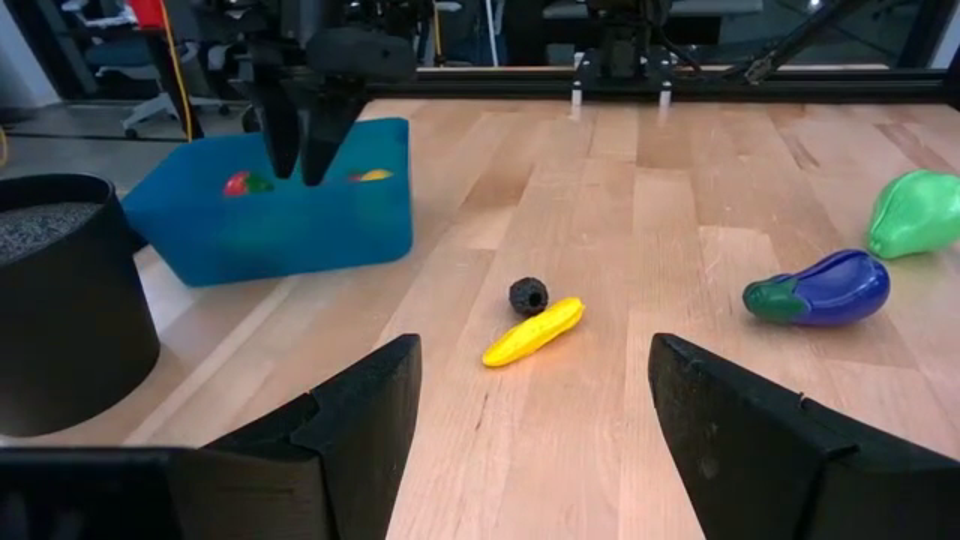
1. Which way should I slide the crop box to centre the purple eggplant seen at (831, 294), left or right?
right
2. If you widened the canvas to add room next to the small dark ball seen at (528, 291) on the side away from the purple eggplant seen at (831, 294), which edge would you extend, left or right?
left
